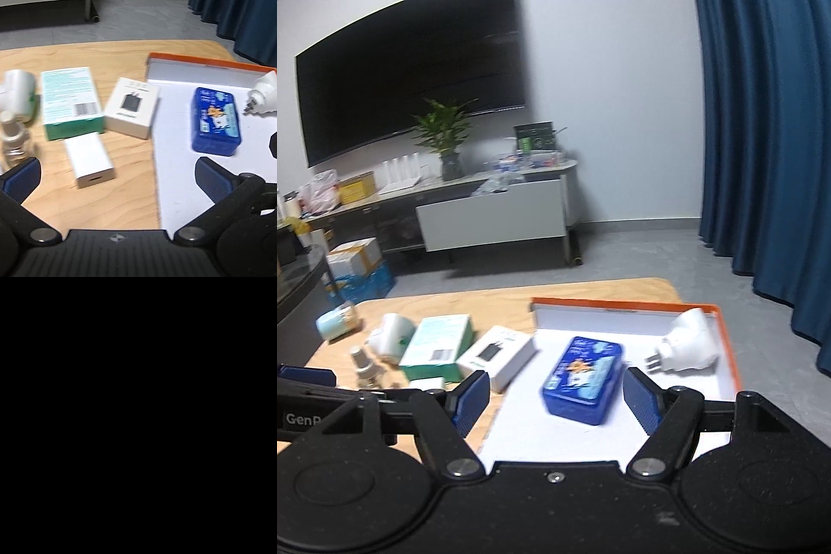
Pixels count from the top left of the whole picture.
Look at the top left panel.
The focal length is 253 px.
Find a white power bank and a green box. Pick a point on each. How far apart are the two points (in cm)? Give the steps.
White power bank: pixel (90, 160), depth ≈ 24.7 cm
Green box: pixel (70, 102), depth ≈ 29.8 cm
Offset across the image ≈ 6.7 cm
Depth offset = 29.8 - 24.7 = 5.1 cm
Total distance = √(offset across the image² + depth offset²) = √(6.7² + 5.1²) = 8.4 cm
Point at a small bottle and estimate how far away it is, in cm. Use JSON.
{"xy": [14, 139], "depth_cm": 22.6}
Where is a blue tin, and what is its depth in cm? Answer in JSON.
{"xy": [216, 120], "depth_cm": 28.4}
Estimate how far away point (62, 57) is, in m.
0.41
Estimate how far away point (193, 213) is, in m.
0.24
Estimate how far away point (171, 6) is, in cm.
160.3
